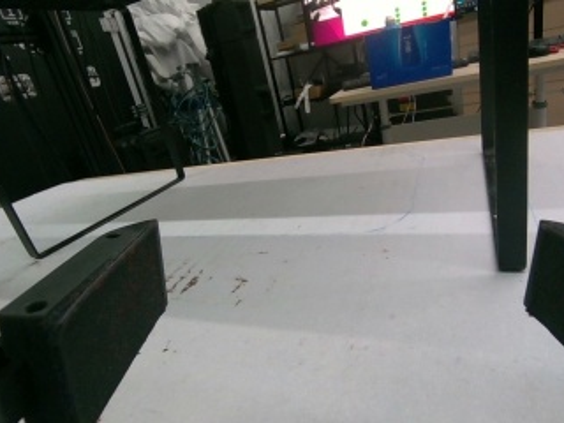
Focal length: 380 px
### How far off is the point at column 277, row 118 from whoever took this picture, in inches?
103.2 in.

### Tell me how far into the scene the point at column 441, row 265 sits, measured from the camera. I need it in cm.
Depth: 19.1 cm.

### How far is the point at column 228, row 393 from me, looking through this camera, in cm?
Somewhere near 14.9 cm.

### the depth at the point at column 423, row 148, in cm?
Around 37.9 cm.

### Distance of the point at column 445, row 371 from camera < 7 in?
Yes

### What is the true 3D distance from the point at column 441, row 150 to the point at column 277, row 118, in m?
I'd say 2.341 m.

